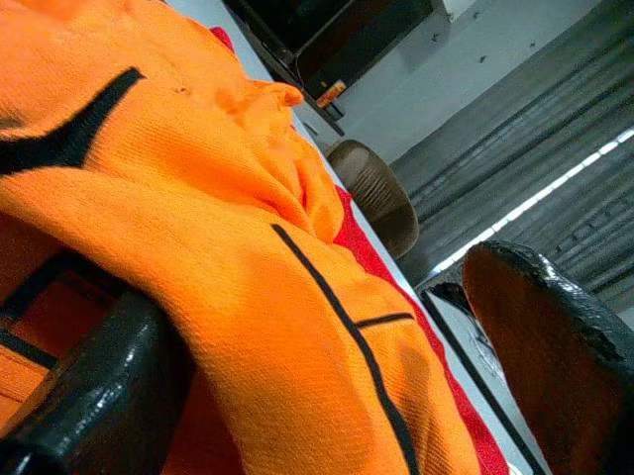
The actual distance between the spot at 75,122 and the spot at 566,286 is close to 11.6 centimeters.
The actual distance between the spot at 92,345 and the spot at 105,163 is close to 5.3 centimeters.
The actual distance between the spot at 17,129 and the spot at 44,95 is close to 1.5 centimeters.
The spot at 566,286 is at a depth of 7.4 centimeters.
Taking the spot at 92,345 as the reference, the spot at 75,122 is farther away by 3.8 centimeters.
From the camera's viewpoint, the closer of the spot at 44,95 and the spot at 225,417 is the spot at 225,417.
